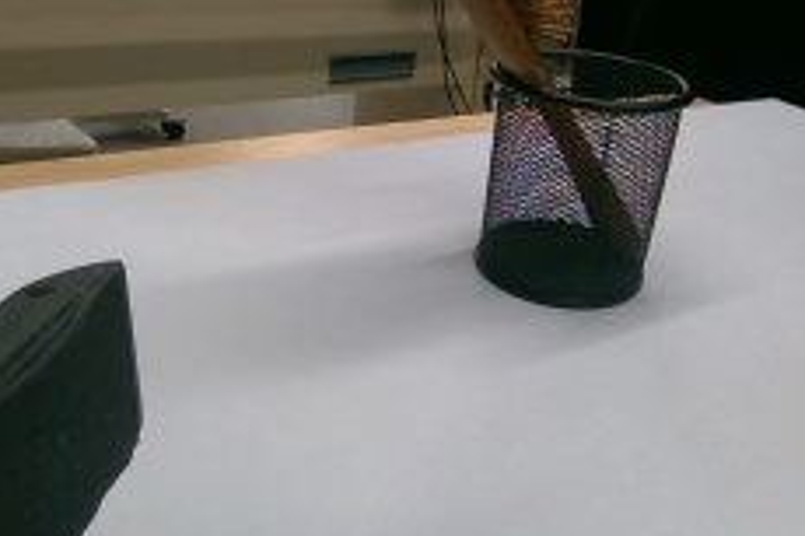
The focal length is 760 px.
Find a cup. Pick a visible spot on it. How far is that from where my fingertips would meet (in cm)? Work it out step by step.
Where the fingertips would meet: at (473, 288), depth: about 11.2 cm
Cup: at (586, 131), depth: about 30.7 cm
Ahead = object depth - fingertip depth = 30.7 - 11.2 = 19.5 cm
Right of the fingertips: about 6.4 cm
Down from the fingertips: about -5.2 cm
Distance = sqrt(ahead^2 + right^2 + down^2) = sqrt(19.5^2 + 6.4^2 + (-5.2)^2) = 21.2 cm
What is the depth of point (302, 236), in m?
0.390
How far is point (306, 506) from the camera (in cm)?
22.7
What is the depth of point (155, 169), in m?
0.507
